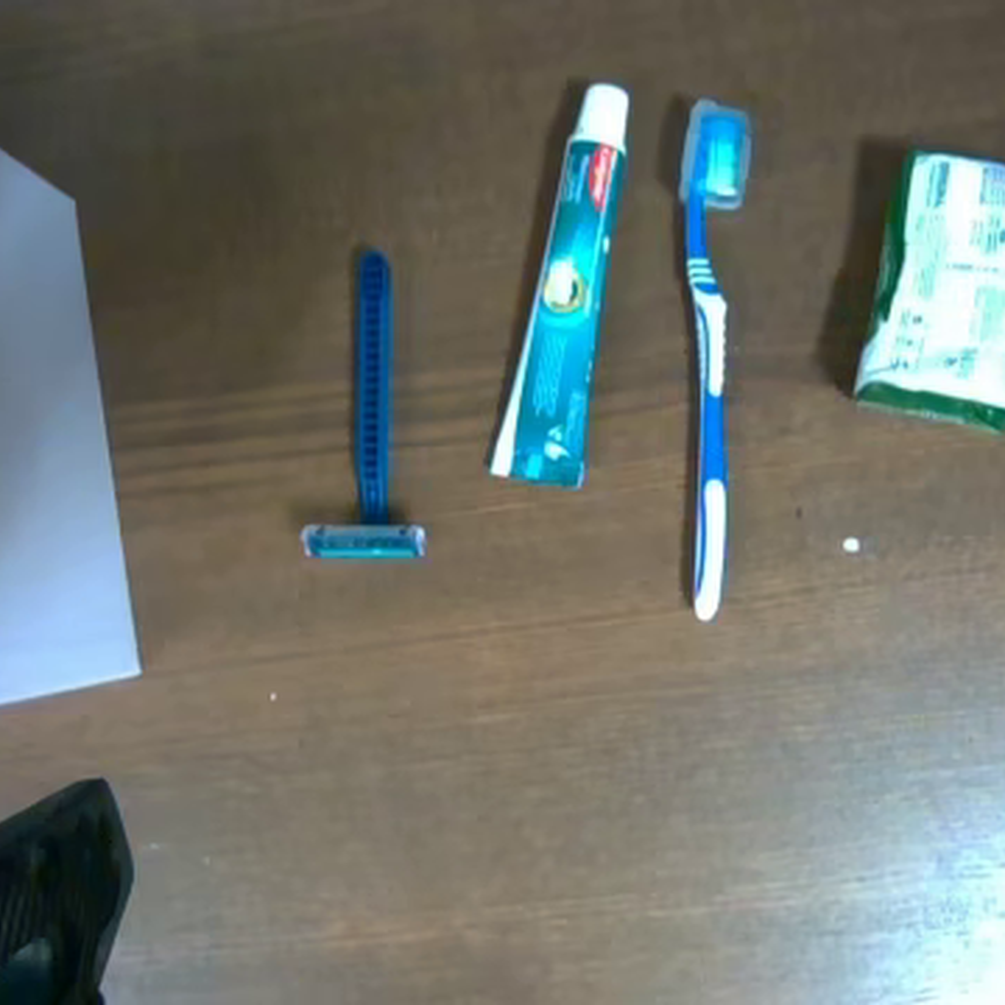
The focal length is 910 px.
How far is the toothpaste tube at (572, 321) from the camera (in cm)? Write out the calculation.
Real size: about 14.6 cm
Edges: (534, 481), (627, 96)
Size in the image = sqrt((627 - 534)^2 + (481 - 96)^2) = 396 px
Depth = focal length * real size / size in the image = 910 * 14.6 / 396 = 33.6 cm
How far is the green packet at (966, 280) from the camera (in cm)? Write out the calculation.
Real size: about 8.9 cm
Edges: (940, 416), (990, 162)
Size in the image = sqrt((990 - 940)^2 + (416 - 162)^2) = 259 px
Depth = focal length * real size / size in the image = 910 * 8.9 / 259 = 31.3 cm
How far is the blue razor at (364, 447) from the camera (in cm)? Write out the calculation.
Real size: about 11.6 cm
Edges: (364, 252), (364, 559)
Size in the image = 559 - 252 = 307 px
Depth = focal length * real size / size in the image = 910 * 11.6 / 307 = 34.4 cm
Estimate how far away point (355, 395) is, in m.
0.347
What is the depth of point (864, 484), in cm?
33.3
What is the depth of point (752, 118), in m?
0.347
